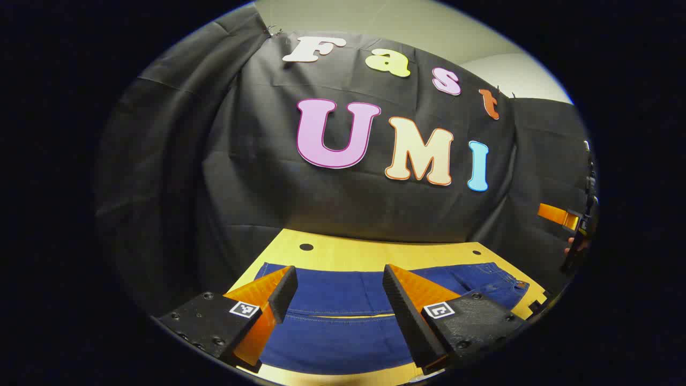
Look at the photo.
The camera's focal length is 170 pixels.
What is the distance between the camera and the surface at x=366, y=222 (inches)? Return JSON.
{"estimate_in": 28}
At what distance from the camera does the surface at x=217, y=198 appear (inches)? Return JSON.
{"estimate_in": 25}
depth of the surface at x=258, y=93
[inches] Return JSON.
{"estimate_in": 21}
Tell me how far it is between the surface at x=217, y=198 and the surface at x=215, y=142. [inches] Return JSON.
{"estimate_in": 11}
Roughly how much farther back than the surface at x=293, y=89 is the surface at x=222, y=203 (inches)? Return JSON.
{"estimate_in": 3}
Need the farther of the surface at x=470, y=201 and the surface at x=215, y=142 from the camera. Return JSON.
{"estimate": "surface at x=470, y=201"}
